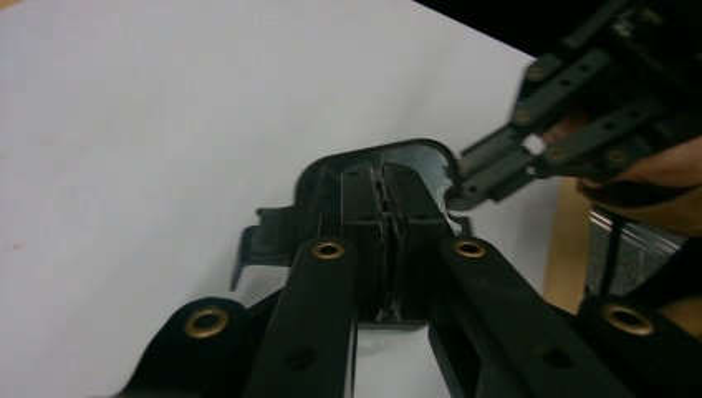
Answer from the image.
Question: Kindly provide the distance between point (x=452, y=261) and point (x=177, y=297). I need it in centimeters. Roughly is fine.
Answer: approx. 19 cm

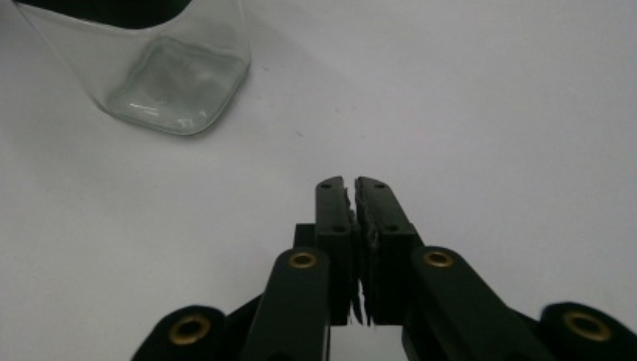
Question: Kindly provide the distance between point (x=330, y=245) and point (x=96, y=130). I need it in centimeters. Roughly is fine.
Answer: approx. 16 cm

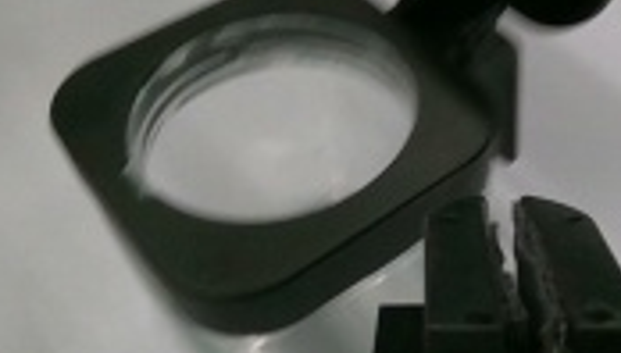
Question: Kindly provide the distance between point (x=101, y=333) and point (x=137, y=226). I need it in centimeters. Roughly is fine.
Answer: approx. 10 cm

